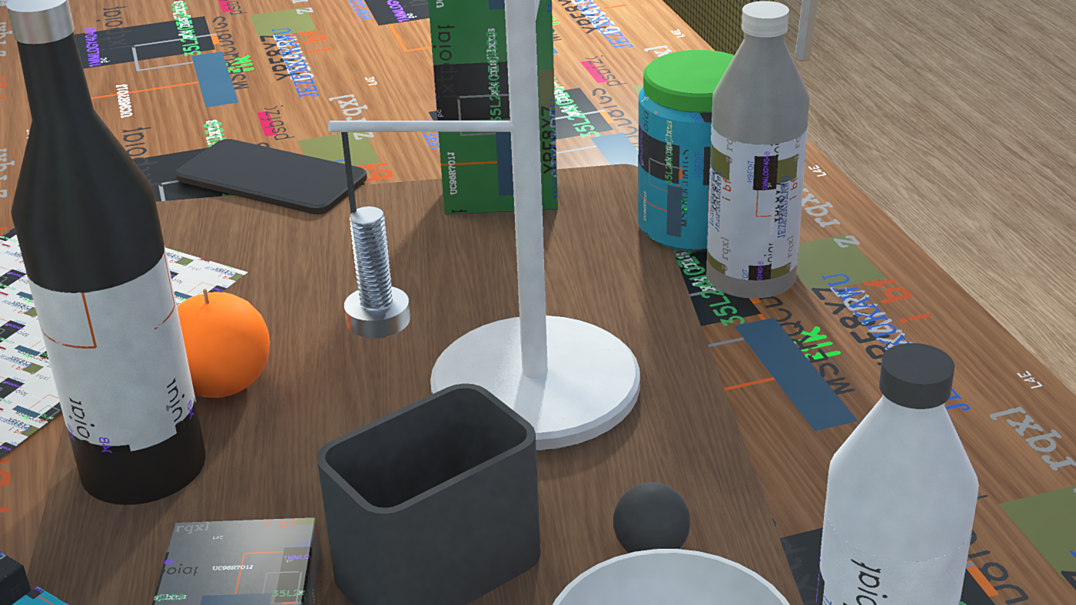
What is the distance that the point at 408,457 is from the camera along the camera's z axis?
2.685 ft

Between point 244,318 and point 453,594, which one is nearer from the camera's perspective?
point 453,594

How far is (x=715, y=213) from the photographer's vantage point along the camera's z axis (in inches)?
40.54

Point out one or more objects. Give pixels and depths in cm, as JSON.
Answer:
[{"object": "phone", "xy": [270, 176], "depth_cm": 120.4}, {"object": "bolt", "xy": [375, 290], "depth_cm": 85.5}]

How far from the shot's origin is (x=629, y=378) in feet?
3.095

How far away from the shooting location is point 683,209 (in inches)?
42.27

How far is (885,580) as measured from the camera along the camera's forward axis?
648 mm

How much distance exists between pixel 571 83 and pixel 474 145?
10.29 inches

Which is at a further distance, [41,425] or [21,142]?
[21,142]

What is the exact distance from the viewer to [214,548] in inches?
31.47

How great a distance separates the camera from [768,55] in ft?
3.161

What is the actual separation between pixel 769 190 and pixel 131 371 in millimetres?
437

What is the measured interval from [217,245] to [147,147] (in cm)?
19.8

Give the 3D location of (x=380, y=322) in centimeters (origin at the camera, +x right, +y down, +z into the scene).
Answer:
(-9.2, 1.2, 85.6)

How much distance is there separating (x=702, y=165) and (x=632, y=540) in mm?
345

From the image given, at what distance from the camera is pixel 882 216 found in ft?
3.731

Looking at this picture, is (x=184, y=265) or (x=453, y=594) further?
(x=184, y=265)

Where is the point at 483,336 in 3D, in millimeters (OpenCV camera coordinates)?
(-37, 23, 988)
